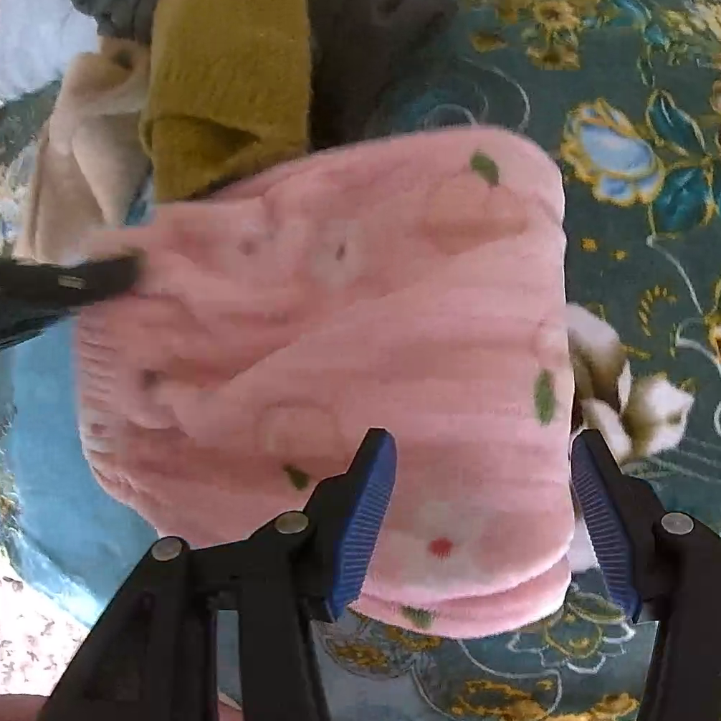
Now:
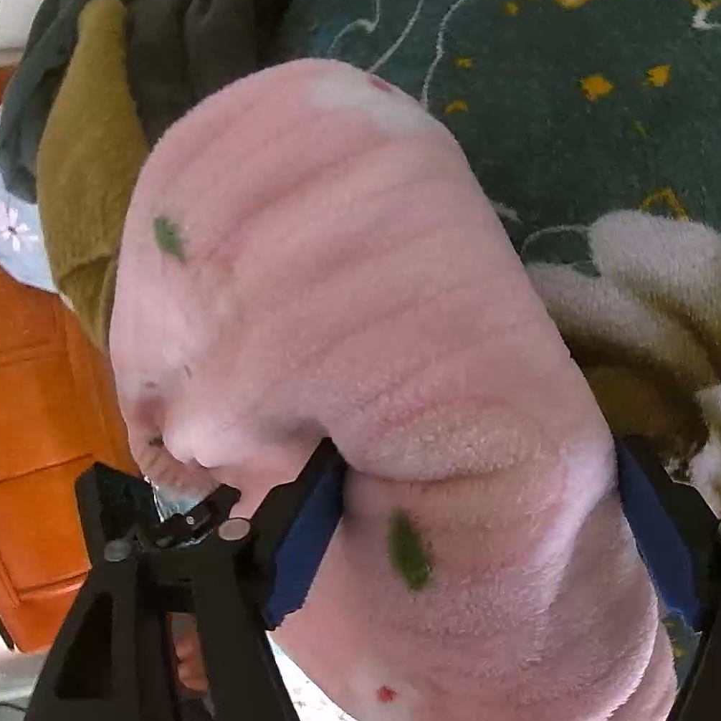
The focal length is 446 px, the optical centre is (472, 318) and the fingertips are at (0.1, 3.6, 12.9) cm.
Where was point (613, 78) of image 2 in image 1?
[598, 245]
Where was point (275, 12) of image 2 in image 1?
[406, 48]
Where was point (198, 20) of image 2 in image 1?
[380, 17]
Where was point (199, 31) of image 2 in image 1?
[380, 26]
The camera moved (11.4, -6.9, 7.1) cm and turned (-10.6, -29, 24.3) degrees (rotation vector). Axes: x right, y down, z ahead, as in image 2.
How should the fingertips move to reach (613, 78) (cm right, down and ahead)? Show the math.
In image 1: (598, 245)
Lens distortion: significant, but it mostly cancels in the depth
Corrected for the turn = (598, 245) rotated by (10.6, 29, -24.3) degrees = (839, -9)
Disparity in x = 839 - 613 = 226 px
Pixels from centre = 839 - 472 = 367 px
Depth = (focal length · move right - pixels from centre · move ahead) / disparity = (446 · 11.4 - 367 · 7.1) / 226 = (5084.4 - 2605.7) / 226 = 2478.7 / 226 = 11.0 cm
Right of the camera ≈ 4.0 cm
Down from the camera ≈ -6.9 cm
Offset = (right, down, depth) - fingertips = (4.0, -6.9, 11.0) - (0.1, 3.6, 12.9) = (3.9, -10.5, -1.9) cm
Between the fingers? no
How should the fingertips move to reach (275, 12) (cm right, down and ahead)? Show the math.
In image 1: (406, 48)
Lens distortion: too large to triangulate
Depth by eye ≈ 20.3 cm
Right of the camera ≈ -12.0 cm
Down from the camera ≈ -18.6 cm
Offset = (right, down, depth) - fingertips = (-12.0, -18.6, 20.3) - (0.1, 3.6, 12.9) = (-12.1, -22.2, 7.4) cm
Between the fingers? no
